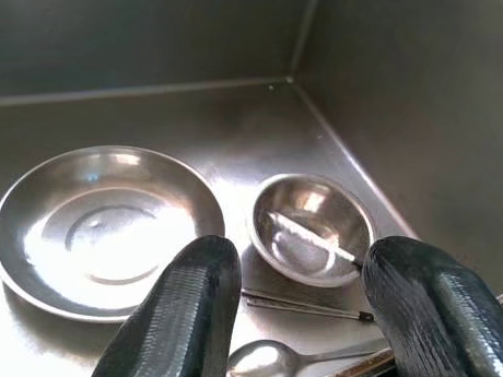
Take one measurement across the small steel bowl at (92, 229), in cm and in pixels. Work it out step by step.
Physical size: about 17.8 cm
Endpoints: (18, 295), (174, 159)
Apparent size = sqrt((174 - 18)^2 + (295 - 159)^2) = 207 px
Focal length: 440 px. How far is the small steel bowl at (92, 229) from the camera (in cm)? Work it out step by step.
Distance = focal length * physical size / apparent size = 440 * 17.8 / 207 = 37.8 cm
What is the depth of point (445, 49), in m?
0.39
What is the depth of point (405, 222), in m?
0.48
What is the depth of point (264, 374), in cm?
34.7
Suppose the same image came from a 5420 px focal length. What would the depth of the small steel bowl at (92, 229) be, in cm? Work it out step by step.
Distance = focal length * physical size / apparent size = 5420 * 17.8 / 207 = 466.1 cm
